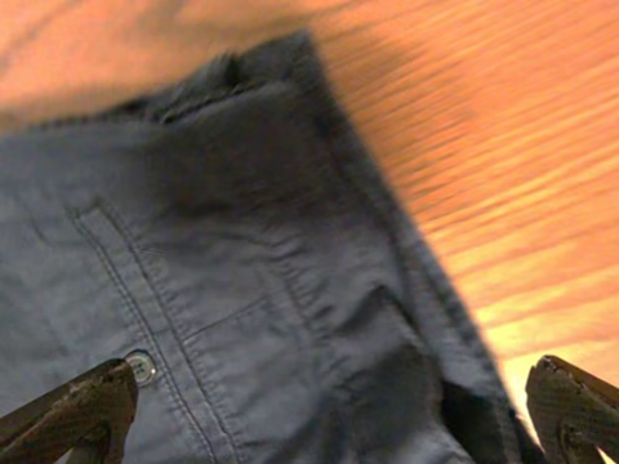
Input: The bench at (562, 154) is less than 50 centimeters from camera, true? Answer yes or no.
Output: Yes
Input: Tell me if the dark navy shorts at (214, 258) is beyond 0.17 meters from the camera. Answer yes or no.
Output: Yes
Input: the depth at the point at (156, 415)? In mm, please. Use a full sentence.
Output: The point at (156, 415) sits 214 millimeters from the camera.
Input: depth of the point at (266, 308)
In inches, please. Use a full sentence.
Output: The point at (266, 308) lies at roughly 8.3 inches from the camera.
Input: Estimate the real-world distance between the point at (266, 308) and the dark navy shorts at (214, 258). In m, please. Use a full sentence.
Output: A straight line from the point at (266, 308) to the dark navy shorts at (214, 258) would be 0.037 meters long.
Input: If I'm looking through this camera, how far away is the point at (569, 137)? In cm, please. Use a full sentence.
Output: The point at (569, 137) lies at roughly 20.4 centimeters from the camera.
